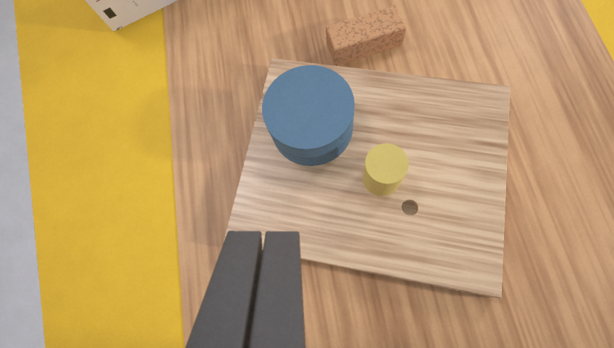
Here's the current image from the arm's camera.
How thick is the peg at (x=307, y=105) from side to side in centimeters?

about 5.3 cm

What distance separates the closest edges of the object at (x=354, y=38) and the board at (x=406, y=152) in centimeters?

about 0.6 cm

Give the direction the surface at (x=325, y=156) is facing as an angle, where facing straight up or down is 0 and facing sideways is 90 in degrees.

about 90 degrees

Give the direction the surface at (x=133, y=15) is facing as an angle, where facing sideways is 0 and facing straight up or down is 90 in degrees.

about 0 degrees

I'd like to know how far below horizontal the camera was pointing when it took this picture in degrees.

about 72 degrees

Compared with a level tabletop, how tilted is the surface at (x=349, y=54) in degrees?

about 90 degrees

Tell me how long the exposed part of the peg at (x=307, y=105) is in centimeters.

about 3.0 cm

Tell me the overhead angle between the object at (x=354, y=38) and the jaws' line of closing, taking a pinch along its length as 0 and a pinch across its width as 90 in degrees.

about 16 degrees

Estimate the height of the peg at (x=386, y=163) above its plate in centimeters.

about 2.7 cm

